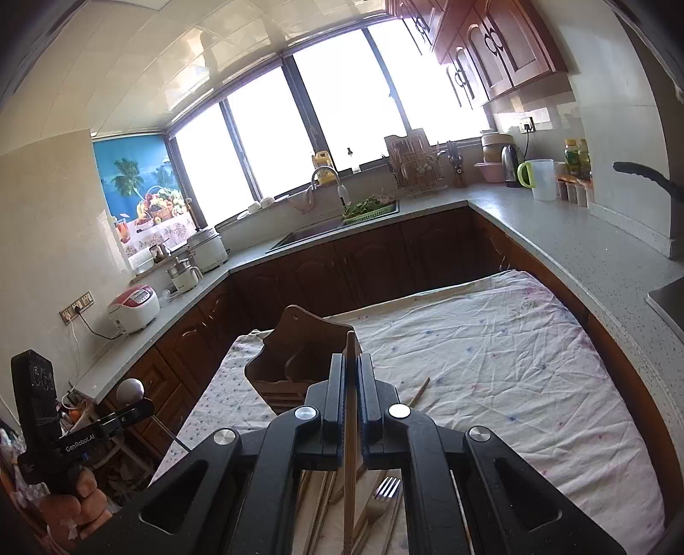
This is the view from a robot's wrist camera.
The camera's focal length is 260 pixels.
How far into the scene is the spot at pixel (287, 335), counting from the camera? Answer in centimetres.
roughly 35.3 cm

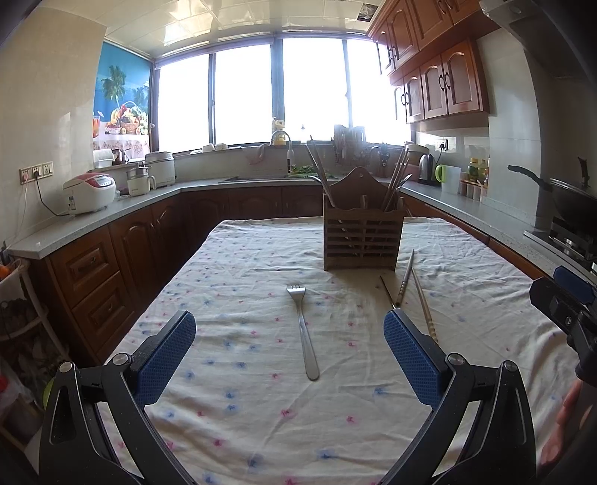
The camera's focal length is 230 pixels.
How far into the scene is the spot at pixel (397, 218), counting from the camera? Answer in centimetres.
roughly 36.8 cm

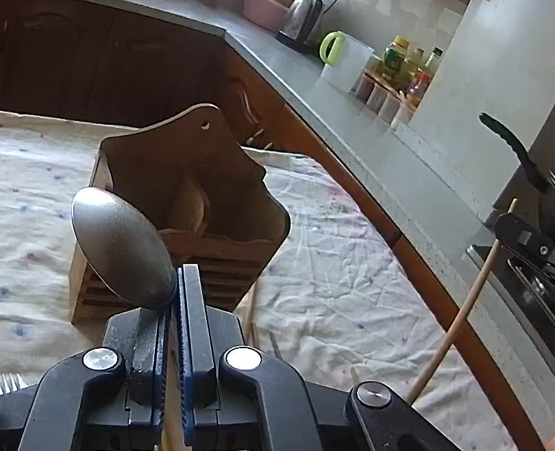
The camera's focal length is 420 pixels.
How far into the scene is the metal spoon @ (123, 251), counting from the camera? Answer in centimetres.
roughly 8.8 cm

